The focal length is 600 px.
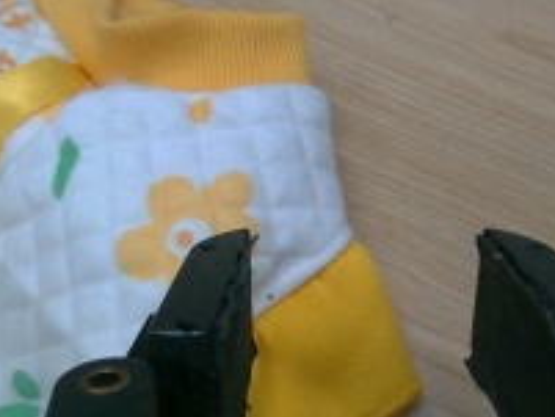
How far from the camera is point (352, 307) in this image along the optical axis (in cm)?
12.6

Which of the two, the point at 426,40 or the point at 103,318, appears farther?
the point at 426,40

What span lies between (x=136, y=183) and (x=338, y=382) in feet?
0.199

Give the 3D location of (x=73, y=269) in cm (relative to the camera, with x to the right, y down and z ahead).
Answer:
(-4.3, 1.3, 13.0)

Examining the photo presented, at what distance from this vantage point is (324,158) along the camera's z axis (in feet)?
0.458

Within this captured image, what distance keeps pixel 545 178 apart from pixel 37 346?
12.7 centimetres

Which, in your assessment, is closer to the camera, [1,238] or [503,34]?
[1,238]

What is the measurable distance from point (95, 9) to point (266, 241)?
0.302 ft

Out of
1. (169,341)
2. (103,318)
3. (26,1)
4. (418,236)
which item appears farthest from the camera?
(26,1)

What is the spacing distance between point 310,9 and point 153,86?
0.073 meters

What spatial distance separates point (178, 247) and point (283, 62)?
0.195 ft

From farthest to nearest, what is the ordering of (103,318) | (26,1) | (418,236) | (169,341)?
(26,1), (418,236), (103,318), (169,341)

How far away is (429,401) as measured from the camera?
12.1cm

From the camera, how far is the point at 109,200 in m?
0.134

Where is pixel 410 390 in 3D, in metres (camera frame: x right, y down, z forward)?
(0.027, 0.037, 0.119)

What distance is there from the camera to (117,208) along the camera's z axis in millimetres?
132

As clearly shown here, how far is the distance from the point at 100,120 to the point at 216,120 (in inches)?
1.05

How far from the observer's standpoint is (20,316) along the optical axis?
0.131 metres

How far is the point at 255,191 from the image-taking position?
132 millimetres

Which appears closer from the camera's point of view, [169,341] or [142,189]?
[169,341]

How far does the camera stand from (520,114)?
0.165 meters

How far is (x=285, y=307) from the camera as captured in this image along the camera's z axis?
0.412 feet

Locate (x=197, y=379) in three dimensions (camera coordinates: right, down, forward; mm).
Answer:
(-9, 20, 71)
